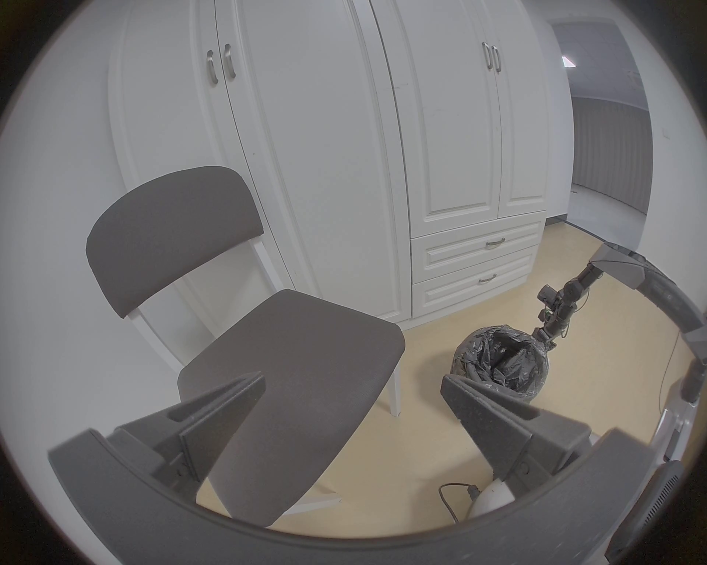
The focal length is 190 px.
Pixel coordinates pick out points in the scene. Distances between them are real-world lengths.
Compute the norm of the vector from point (211, 413) to point (479, 214).
31.7 inches
how about point (211, 413), is it farther than 5 inches from the camera
no
How far does the camera sit from point (437, 405)?
21.5 inches
In this picture, how far from the camera is point (486, 331)?
18.0 inches
Say which is more distant from the camera: point (459, 177) or point (479, 214).
point (479, 214)
How far off is point (291, 237) from point (437, 405)?
28.3 inches
